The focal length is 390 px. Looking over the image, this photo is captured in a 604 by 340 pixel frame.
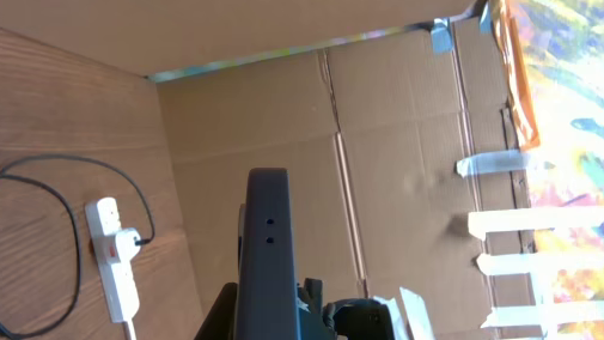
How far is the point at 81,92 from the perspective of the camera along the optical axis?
25.50 inches

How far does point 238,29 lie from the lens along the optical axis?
70.1cm

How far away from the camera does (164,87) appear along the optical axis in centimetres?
97.9

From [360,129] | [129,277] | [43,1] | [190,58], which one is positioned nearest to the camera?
[43,1]

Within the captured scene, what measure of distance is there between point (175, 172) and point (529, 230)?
2.923 ft

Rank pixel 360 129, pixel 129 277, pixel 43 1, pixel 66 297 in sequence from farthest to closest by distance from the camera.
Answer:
pixel 360 129
pixel 129 277
pixel 66 297
pixel 43 1

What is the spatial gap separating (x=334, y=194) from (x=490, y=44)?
512 mm

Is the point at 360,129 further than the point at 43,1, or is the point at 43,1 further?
the point at 360,129

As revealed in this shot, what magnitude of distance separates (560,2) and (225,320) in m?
1.146

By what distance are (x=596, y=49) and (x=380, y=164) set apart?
22.02 inches

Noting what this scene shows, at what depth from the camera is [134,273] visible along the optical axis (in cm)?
72.1

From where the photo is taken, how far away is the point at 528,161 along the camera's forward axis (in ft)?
3.170

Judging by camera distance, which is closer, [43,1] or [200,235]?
[43,1]

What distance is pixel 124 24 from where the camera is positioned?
57.1 centimetres

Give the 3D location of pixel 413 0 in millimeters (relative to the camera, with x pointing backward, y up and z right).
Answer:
(-746, 320, 208)

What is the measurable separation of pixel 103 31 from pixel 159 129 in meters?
0.397

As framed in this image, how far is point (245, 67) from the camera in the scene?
966 millimetres

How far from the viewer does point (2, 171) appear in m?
0.448

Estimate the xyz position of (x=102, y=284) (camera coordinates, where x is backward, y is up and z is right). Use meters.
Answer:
(-0.612, -0.187, -0.328)

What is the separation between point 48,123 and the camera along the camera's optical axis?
0.550m

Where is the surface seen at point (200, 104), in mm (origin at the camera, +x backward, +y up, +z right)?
(-980, 168, -263)

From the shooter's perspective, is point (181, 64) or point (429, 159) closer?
point (181, 64)

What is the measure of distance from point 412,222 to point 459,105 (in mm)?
302
